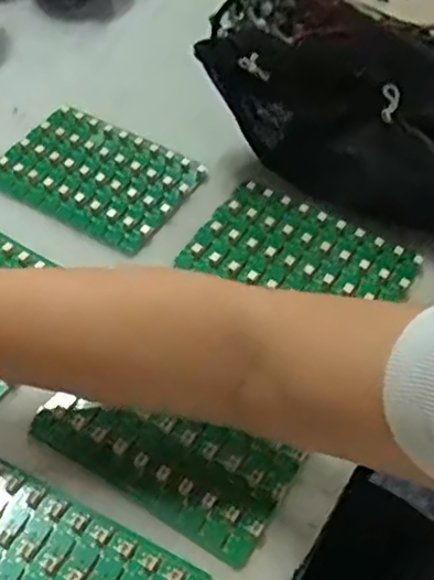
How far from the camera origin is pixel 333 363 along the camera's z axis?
358mm

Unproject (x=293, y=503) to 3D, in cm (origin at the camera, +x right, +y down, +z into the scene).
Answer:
(4.9, 13.6, 43.3)

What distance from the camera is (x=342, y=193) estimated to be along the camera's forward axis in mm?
632

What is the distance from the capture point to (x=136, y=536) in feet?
1.332

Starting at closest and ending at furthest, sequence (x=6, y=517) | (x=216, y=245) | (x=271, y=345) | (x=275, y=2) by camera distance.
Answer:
(x=271, y=345) → (x=6, y=517) → (x=216, y=245) → (x=275, y=2)

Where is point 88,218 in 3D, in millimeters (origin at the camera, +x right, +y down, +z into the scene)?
(-109, -59, 579)

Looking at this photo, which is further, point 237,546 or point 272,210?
point 272,210

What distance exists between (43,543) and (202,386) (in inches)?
5.58

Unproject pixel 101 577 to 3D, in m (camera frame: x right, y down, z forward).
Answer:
(-0.068, 0.170, 0.387)

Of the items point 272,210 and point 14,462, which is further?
point 272,210

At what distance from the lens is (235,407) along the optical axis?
14.64 inches

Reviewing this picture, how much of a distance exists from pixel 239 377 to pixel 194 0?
1.789 feet

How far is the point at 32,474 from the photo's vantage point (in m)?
0.427

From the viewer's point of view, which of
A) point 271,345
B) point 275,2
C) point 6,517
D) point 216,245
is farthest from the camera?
point 275,2

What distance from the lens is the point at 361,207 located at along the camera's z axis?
0.630m

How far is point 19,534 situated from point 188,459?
0.386 ft

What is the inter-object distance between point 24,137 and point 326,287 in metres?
0.308

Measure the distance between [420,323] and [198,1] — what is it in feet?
1.844

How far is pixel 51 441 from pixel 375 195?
35.2 cm

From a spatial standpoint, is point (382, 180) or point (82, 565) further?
point (382, 180)

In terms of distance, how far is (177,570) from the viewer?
0.393 meters

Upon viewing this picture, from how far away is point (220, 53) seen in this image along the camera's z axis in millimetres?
600

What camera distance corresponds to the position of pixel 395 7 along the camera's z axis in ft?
2.746
